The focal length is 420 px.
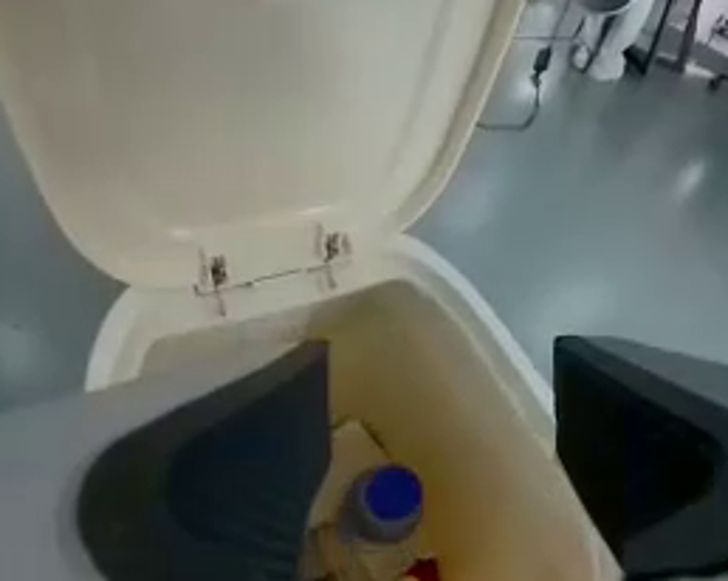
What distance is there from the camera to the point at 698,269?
84.8cm

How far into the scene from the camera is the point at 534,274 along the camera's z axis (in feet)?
2.645

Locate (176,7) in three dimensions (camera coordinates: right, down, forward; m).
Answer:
(-0.085, -0.112, 0.150)

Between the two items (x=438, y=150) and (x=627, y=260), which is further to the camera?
(x=627, y=260)

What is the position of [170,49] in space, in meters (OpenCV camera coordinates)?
(-0.090, -0.099, 0.164)

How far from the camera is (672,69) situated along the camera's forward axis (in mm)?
1750

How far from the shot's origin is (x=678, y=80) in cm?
164.9

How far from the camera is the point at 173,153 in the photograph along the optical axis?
203mm

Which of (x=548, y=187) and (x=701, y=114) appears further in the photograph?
(x=701, y=114)

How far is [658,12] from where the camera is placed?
1484 millimetres

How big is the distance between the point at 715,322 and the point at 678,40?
80.44 inches

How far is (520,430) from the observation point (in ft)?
0.784

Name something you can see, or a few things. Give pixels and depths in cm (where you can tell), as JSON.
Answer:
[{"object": "bin", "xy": [512, 424], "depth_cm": 24.3}, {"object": "blue cap", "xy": [379, 500]}]

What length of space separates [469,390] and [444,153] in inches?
5.69

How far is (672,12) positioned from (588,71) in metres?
0.548

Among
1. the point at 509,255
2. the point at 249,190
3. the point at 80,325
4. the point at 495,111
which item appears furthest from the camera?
the point at 495,111

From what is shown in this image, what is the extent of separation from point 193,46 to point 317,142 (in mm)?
81

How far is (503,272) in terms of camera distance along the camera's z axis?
807 millimetres
